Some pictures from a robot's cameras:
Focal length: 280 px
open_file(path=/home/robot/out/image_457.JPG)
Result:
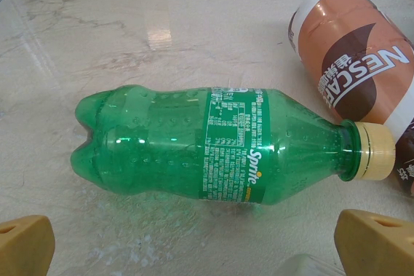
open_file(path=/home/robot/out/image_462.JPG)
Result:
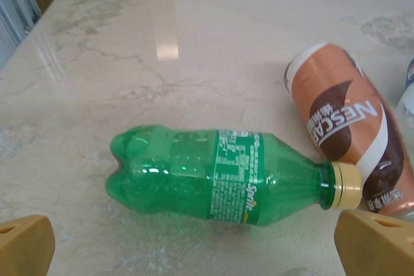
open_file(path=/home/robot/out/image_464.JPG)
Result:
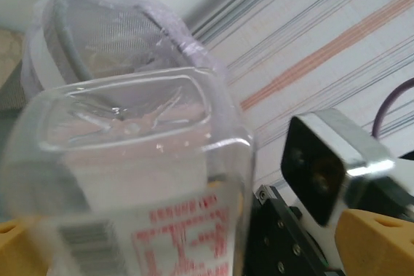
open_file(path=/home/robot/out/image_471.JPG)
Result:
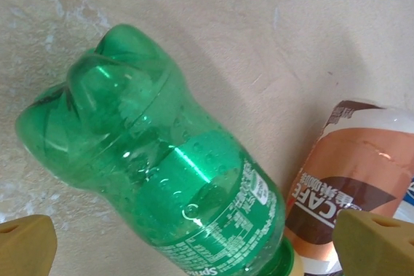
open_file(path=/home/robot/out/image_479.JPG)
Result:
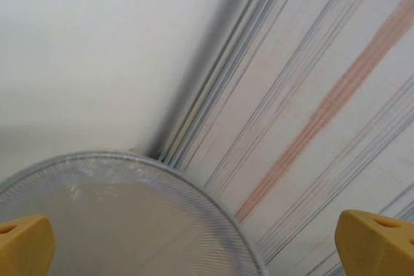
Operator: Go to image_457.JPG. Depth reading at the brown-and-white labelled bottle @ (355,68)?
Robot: ~6.4 inches
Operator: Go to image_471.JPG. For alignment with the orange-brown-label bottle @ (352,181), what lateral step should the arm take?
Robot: right 3.6 inches
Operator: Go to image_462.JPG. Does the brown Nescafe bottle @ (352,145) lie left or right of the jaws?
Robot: right
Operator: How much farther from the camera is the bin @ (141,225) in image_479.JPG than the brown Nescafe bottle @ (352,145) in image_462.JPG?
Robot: 6.6 inches
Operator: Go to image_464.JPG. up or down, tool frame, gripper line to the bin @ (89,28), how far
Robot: up 0.6 inches
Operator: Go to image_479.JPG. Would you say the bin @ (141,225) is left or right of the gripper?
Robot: left
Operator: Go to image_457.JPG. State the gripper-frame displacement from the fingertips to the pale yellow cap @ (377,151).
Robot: right 3.5 inches, up 0.0 inches, forward 1.8 inches
